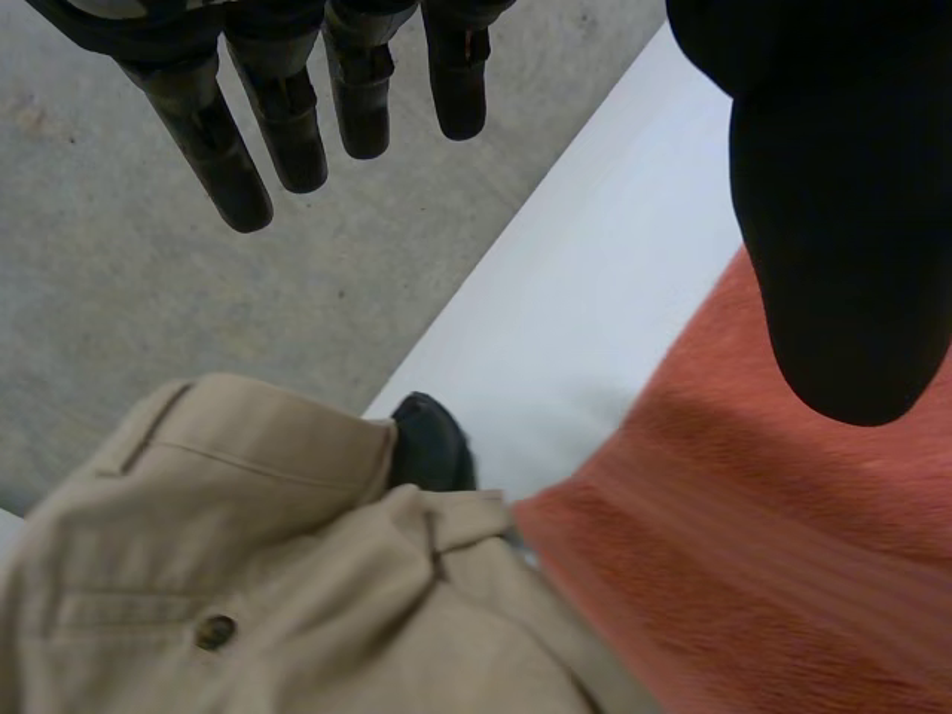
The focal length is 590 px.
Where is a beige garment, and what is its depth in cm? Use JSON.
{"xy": [226, 564], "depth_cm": 25.4}
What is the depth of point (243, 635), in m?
0.237
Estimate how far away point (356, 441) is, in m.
0.284
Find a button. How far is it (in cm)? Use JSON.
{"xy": [219, 628], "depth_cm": 24.5}
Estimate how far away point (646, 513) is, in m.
0.236
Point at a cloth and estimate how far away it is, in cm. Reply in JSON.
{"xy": [754, 546], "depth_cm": 19.3}
